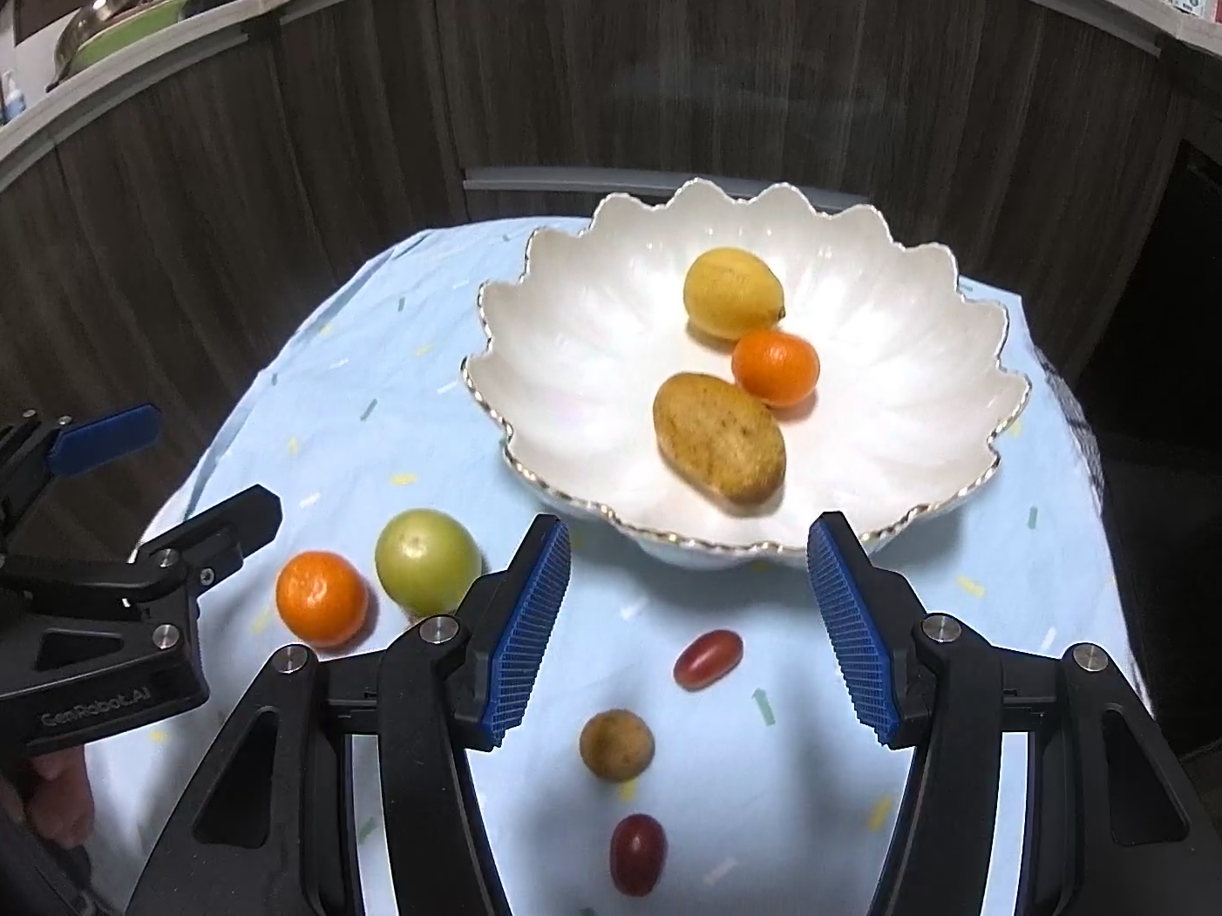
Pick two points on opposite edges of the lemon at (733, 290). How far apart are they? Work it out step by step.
True size ≈ 5.5 cm
Endpoints: (687, 312), (773, 273)
Apparent size = √((773 − 687)² + (312 − 273)²) = 94 px
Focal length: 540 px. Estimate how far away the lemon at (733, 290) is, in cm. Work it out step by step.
Distance = focal length × true size ÷ apparent size = 540 × 5.5 ÷ 94 = 31.6 cm
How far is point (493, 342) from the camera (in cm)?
25.7
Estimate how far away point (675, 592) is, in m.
0.223
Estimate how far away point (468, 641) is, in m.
0.070
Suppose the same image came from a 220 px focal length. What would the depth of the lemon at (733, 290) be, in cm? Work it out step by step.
Distance = focal length × true size ÷ apparent size = 220 × 5.5 ÷ 94 = 12.9 cm
